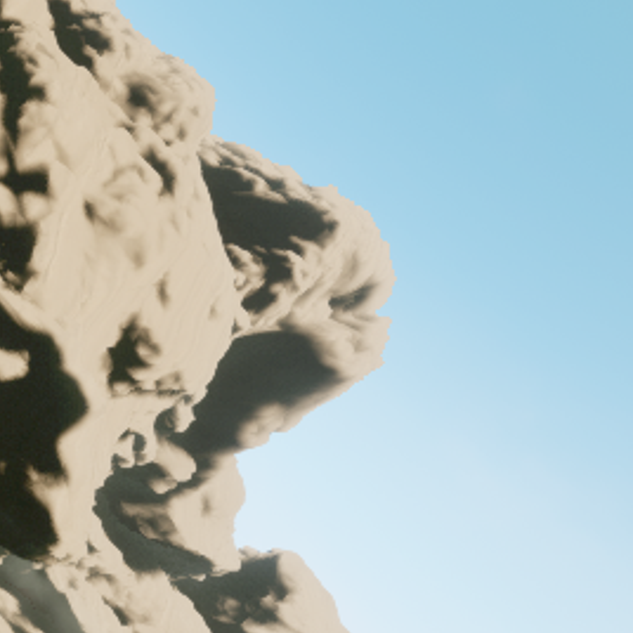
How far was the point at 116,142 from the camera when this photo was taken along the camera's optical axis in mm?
41467

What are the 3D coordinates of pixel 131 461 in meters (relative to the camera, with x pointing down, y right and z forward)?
(12.38, -16.19, 63.98)

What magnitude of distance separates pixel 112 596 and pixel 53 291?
49.0 metres

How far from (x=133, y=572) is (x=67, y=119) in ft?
165

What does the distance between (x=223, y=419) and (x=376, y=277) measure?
2043cm

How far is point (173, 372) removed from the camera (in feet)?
139

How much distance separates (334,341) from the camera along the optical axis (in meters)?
71.7

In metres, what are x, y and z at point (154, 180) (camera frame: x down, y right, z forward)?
(-7.90, -9.46, 42.28)

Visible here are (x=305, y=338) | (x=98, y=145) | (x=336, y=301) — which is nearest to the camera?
(x=98, y=145)

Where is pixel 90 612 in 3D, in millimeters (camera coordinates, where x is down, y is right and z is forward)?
(24480, -18977, 61944)

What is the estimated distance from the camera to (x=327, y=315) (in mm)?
72849

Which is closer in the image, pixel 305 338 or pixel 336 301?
pixel 305 338

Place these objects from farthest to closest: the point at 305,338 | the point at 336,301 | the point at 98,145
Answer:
the point at 336,301, the point at 305,338, the point at 98,145

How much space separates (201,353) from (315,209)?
2437 cm

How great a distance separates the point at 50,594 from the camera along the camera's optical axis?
204 feet

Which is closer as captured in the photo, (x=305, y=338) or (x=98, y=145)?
(x=98, y=145)

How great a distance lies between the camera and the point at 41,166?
116 feet

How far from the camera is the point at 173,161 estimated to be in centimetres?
4467

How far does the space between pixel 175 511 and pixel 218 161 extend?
37.1 metres

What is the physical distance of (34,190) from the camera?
114 feet

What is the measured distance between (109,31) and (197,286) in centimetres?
2036

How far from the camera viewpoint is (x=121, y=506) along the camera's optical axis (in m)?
76.5
